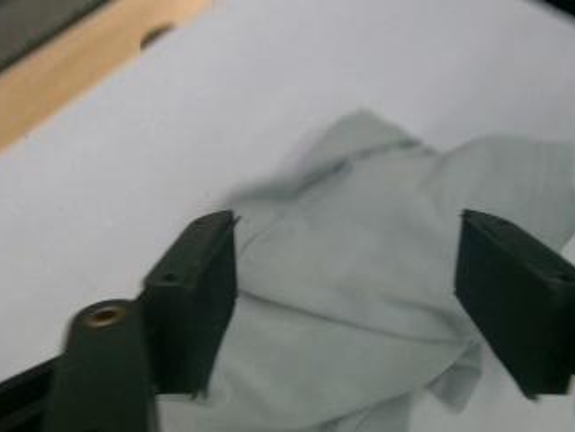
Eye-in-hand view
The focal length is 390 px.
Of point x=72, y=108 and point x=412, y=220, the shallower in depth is point x=412, y=220.
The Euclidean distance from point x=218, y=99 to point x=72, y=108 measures 12 centimetres.
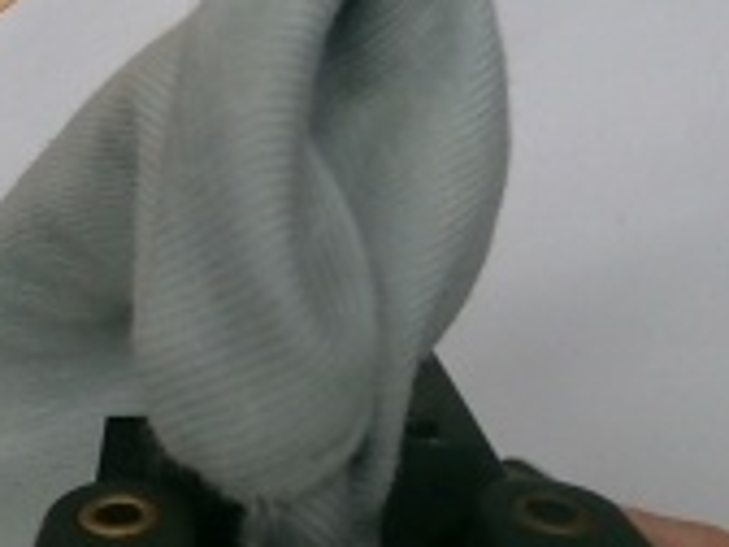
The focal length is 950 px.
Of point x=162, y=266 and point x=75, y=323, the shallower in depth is point x=162, y=266.
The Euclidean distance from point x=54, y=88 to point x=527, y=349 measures 21 centimetres.
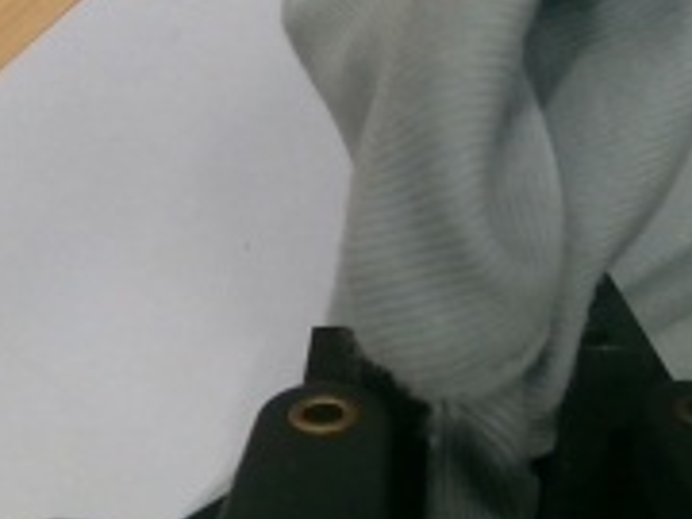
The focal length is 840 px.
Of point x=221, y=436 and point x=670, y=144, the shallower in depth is point x=670, y=144.
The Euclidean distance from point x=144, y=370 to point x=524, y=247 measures 30 centimetres.
